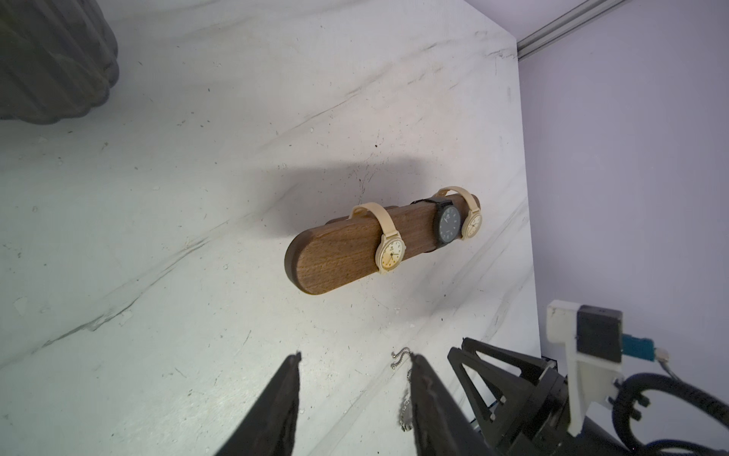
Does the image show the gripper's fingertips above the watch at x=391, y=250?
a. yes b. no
b
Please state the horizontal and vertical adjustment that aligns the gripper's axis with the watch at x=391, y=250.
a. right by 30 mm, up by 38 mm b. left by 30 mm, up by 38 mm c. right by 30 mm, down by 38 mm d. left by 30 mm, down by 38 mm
c
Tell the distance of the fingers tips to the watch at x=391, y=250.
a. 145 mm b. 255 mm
a
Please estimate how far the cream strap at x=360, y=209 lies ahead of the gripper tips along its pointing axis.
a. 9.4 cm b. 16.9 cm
b
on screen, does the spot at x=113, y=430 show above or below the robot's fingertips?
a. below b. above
a
